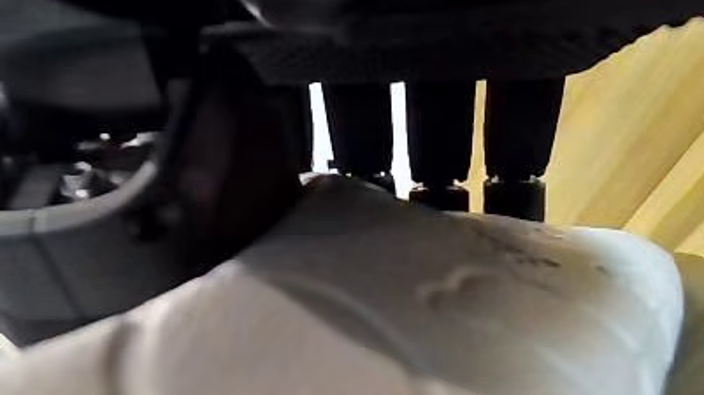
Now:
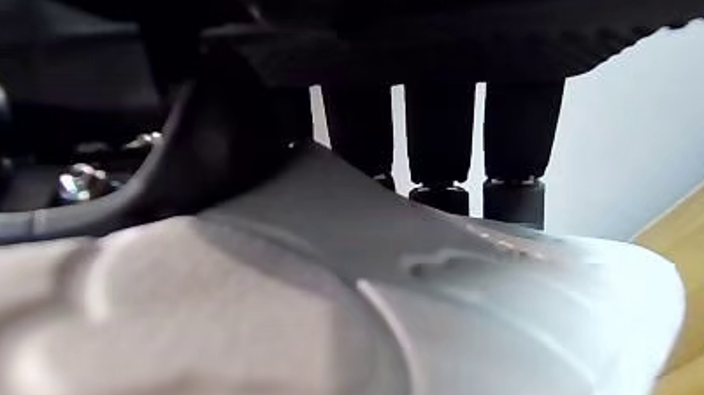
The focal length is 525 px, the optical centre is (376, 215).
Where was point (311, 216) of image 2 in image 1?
moved
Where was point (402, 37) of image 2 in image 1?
on the gripper
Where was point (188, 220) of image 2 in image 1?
moved
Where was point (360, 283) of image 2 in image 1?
moved
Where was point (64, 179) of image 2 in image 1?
moved
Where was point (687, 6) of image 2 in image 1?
on the gripper
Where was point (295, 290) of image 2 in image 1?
moved
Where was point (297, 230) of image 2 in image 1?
moved
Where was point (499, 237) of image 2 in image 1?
moved
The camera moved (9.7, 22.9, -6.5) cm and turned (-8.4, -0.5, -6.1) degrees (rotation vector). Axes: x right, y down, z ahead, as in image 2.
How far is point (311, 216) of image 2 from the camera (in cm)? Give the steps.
In image 1: it moved, so can't triangulate
Depth ≈ 7.0 cm
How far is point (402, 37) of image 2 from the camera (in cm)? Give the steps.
In image 1: it moves with the camera, so can't triangulate
Depth ≈ 5.8 cm
